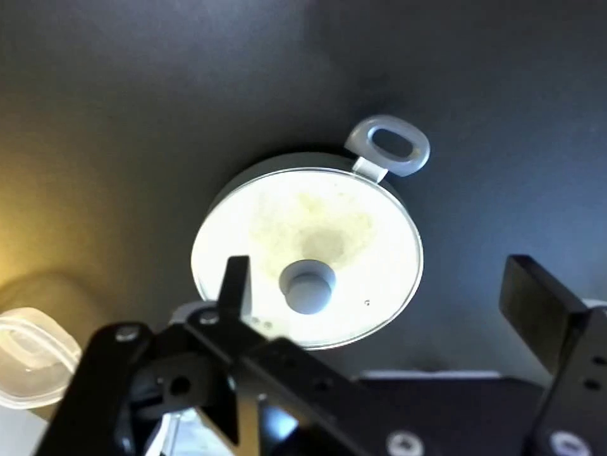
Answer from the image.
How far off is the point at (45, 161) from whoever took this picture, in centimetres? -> 54.1
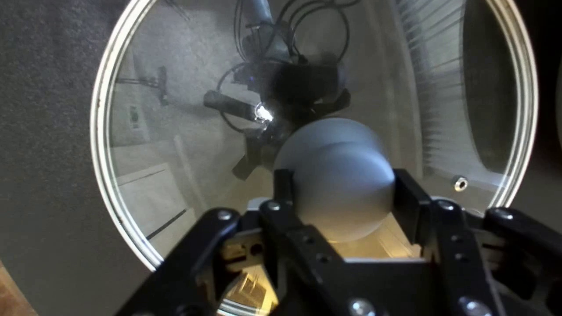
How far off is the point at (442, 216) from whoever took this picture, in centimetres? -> 11.8
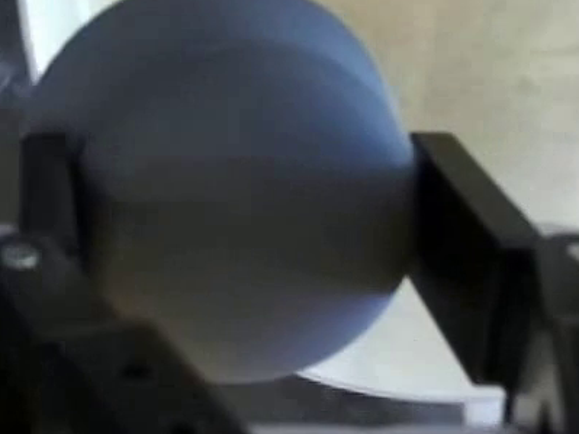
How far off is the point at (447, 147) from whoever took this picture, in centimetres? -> 16.8
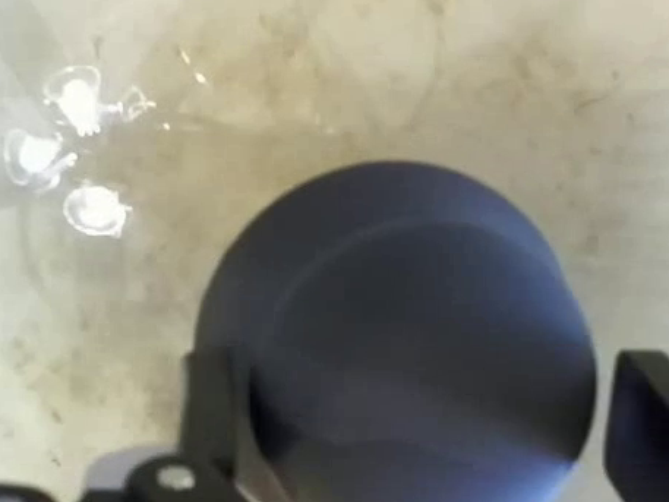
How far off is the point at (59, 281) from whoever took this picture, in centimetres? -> 26.2
